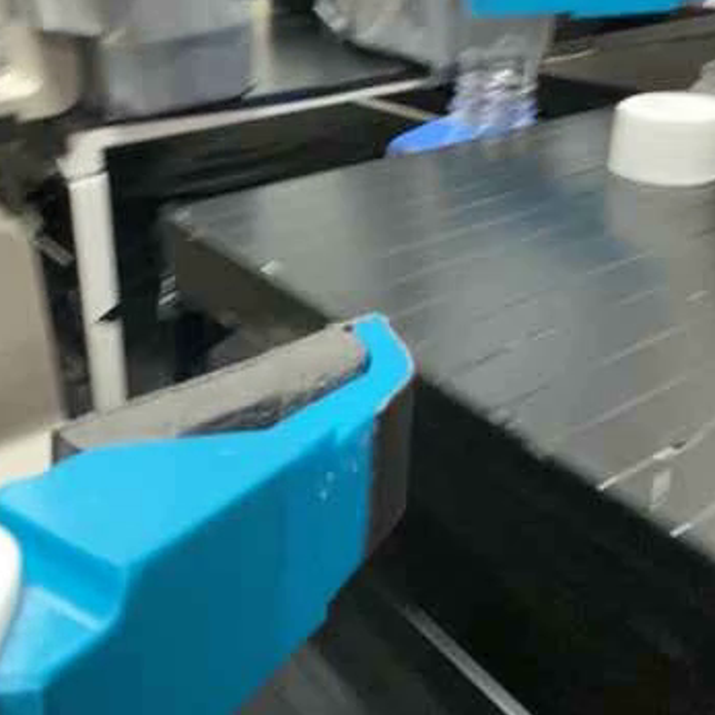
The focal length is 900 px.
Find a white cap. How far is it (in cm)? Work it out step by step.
Pixel: (670, 132)
Edge pixels: (666, 184), (678, 94)
Apparent size = √((678 − 666)² + (184 − 94)²) = 91 px
Physical size ≈ 3.5 cm
Depth = focal length × physical size / apparent size = 900 × 3.5 / 91 = 34.6 cm
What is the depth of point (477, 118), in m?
0.419
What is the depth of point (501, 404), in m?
0.197
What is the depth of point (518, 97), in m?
0.420
